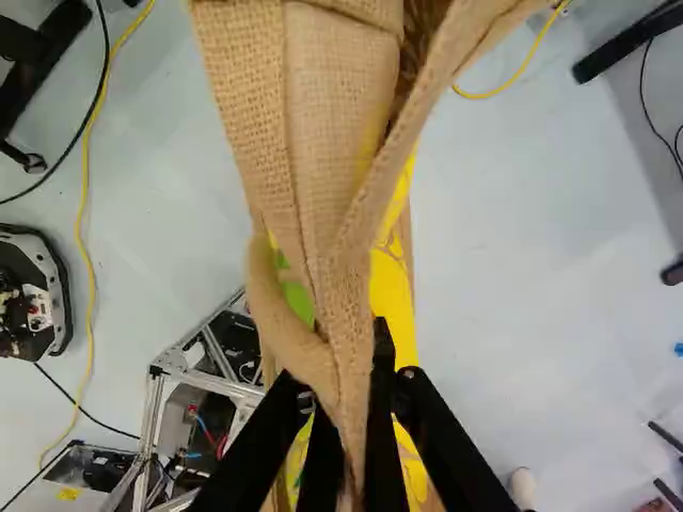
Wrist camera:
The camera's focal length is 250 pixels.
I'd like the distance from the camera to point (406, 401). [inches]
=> 4.7
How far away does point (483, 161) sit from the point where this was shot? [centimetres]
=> 88.0
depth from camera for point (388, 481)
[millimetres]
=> 82
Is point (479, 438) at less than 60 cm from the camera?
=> no
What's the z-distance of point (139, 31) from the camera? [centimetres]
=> 77.9
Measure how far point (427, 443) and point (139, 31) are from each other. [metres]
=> 1.289
